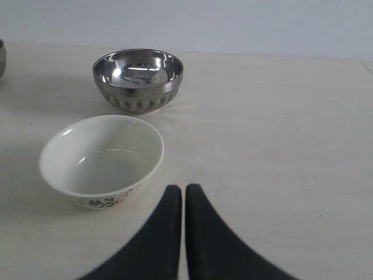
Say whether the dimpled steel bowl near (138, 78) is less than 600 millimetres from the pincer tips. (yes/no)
Yes

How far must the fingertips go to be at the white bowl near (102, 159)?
267 millimetres

